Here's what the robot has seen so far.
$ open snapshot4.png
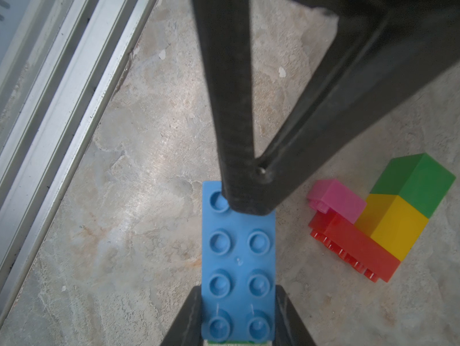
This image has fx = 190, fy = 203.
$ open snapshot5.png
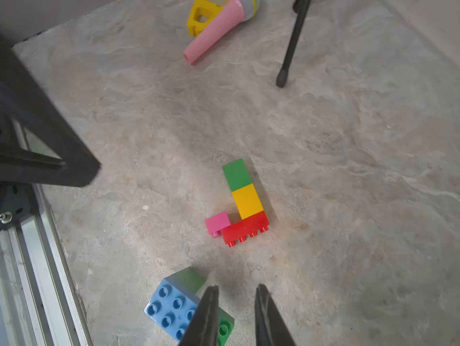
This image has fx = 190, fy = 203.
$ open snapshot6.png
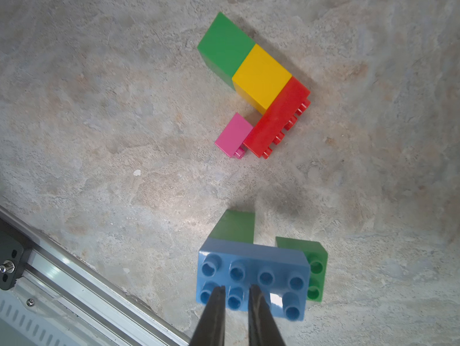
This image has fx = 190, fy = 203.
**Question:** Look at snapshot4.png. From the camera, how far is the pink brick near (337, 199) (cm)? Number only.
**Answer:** 15.2

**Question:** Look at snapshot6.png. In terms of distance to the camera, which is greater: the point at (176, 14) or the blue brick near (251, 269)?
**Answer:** point at (176, 14)

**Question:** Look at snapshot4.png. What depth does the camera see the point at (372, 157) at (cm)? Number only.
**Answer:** 18.5

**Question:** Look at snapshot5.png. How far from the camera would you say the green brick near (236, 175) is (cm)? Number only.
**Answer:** 27.6

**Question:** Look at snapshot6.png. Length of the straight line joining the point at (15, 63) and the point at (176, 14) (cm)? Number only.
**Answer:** 20.0

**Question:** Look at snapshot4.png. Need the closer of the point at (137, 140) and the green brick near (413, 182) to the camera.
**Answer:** green brick near (413, 182)

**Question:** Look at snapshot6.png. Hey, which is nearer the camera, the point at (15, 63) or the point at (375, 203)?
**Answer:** point at (375, 203)

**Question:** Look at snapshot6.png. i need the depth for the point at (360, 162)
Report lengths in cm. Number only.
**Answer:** 18.3

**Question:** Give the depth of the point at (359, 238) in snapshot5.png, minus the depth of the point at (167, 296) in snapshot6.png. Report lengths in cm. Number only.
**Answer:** 4.9

